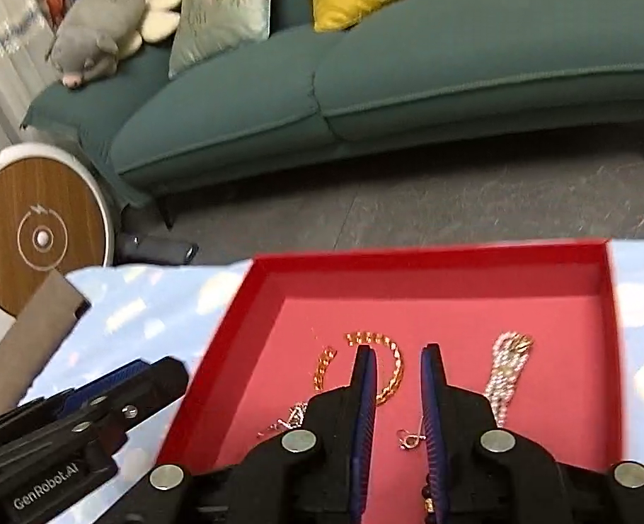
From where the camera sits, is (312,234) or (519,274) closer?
(519,274)

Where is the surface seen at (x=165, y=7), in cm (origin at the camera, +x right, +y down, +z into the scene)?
(-58.9, -86.8, 127.3)

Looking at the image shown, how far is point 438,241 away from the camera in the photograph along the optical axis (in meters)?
0.860

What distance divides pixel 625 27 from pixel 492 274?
60.6cm

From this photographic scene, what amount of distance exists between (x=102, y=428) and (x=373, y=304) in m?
0.205

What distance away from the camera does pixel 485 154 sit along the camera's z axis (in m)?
0.985

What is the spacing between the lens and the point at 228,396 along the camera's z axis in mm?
280

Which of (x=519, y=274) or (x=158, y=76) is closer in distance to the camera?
(x=519, y=274)

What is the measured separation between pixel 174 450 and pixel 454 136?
2.354 feet

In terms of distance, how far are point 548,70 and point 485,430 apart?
2.277 ft

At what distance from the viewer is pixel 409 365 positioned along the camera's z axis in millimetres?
256

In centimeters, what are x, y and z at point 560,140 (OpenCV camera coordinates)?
(56.5, -29.2, 90.0)

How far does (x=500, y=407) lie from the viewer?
0.205m

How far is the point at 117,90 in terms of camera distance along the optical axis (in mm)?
1163

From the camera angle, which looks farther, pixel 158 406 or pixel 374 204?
pixel 374 204

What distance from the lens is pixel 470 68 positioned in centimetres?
64.6

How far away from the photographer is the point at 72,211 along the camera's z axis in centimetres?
109.3
